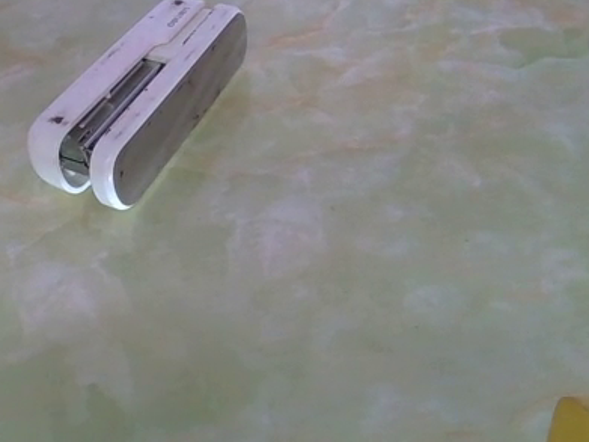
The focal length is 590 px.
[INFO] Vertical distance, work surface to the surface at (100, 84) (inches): 1.1
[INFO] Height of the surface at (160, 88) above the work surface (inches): 1.1
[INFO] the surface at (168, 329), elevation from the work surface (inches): 0.0
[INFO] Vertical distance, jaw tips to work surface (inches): 2.5
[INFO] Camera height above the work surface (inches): 6.2
